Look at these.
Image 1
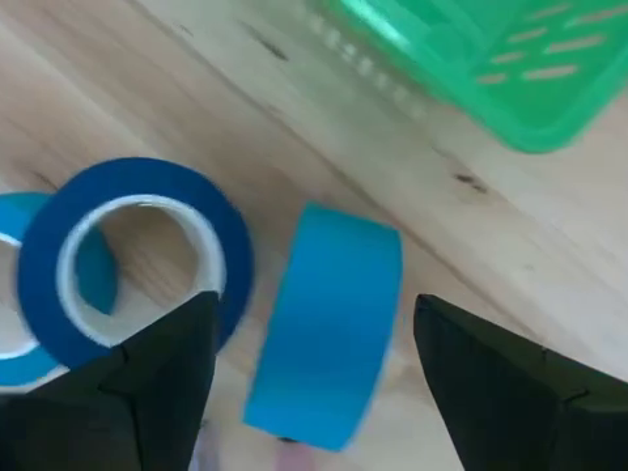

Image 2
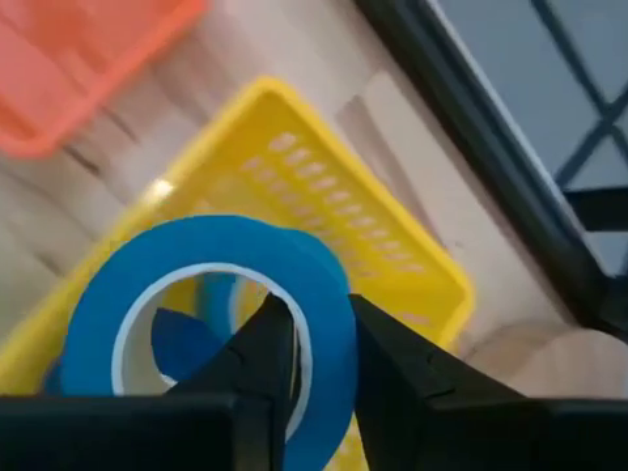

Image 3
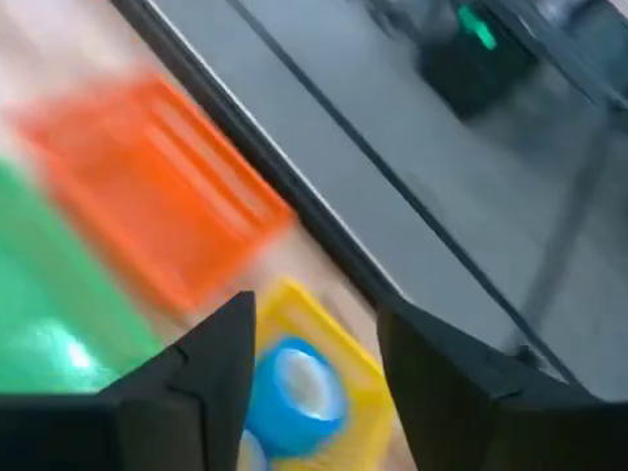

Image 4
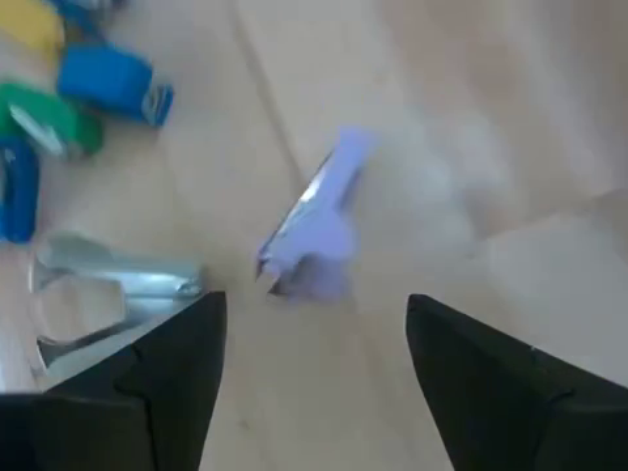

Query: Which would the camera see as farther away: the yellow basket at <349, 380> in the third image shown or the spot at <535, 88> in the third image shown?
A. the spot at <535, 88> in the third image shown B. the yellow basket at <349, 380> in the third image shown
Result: A
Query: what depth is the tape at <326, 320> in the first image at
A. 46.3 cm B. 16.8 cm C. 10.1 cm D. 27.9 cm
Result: C
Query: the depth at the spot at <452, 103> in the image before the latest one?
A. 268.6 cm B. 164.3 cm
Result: A
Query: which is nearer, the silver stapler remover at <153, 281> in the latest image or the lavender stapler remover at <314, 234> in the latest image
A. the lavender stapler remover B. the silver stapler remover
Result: A
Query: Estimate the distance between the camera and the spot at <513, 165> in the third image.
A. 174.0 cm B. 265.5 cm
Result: B
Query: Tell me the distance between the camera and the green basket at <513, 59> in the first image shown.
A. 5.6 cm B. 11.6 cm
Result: B
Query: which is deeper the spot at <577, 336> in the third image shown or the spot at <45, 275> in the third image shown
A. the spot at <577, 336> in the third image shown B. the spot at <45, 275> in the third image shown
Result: A
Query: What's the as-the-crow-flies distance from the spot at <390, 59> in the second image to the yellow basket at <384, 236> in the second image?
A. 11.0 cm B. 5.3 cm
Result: A
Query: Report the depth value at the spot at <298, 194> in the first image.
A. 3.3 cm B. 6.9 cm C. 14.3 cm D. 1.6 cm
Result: C
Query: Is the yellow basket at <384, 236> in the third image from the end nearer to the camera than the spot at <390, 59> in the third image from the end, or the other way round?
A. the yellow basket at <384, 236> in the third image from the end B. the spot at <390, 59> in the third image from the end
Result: A
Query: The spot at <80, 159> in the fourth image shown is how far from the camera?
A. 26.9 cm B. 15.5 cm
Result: B
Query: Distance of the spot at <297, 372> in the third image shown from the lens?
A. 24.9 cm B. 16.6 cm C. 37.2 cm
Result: A
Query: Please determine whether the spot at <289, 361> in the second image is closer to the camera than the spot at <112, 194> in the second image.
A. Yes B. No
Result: A
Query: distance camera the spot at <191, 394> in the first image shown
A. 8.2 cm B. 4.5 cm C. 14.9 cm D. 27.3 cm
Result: A
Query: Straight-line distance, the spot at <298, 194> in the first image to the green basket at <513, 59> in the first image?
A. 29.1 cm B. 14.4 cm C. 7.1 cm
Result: C
